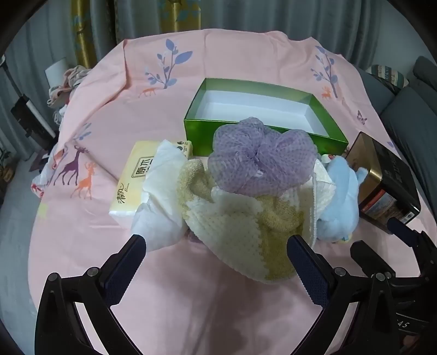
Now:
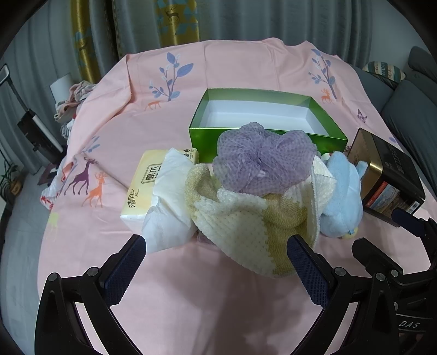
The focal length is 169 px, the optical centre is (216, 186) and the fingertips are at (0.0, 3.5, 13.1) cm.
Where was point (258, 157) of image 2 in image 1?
[256, 156]
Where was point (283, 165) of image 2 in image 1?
[283, 166]
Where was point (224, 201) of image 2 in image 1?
[217, 201]
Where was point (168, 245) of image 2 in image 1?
[158, 245]
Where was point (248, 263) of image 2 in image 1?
[241, 267]
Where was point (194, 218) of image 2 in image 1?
[185, 218]
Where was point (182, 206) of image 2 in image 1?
[173, 204]
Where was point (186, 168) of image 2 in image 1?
[179, 163]
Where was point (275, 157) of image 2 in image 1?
[274, 157]
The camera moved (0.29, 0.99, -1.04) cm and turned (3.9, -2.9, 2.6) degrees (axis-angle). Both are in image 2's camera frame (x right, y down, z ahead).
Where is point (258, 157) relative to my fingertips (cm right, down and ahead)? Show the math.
Match in image 1: (256, 156)
Lens distortion: small
Corrected for the turn = (256, 156) rotated by (-3.9, 2.9, -2.6) degrees = (264, 165)
Parallax in y = 165 − 157 = 8 px, too small to triangulate
Depth ≈ 18.1 cm
Right of the camera = (x − centre x) × depth ÷ focal length = (258 − 216) × 18.1 ÷ 169 = 4.5 cm
Down from the camera = (y − centre y) × depth ÷ focal length = (157 − 186) × 18.1 ÷ 169 = -3.1 cm
From the fingertips = (right, down, depth) − fingertips = (4.5, -3.1, 18.1) − (0.0, 3.5, 13.1) = (4.5, -6.6, 5.0) cm
Is that point where the fingertips would close? no
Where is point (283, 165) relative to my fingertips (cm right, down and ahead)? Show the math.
Match in image 1: (283, 166)
Lens distortion: small
Corrected for the turn = (283, 166) rotated by (-3.9, 2.9, -2.6) degrees = (292, 174)
Parallax in x = 292 − 283 = 9 px, too small to triangulate
Depth ≈ 16.2 cm
Right of the camera ≈ 6.8 cm
Down from the camera ≈ -2.2 cm
From the fingertips = (right, down, depth) − fingertips = (6.8, -2.2, 16.2) − (0.0, 3.5, 13.1) = (6.8, -5.7, 3.1) cm
Is that point where the fingertips would close? no
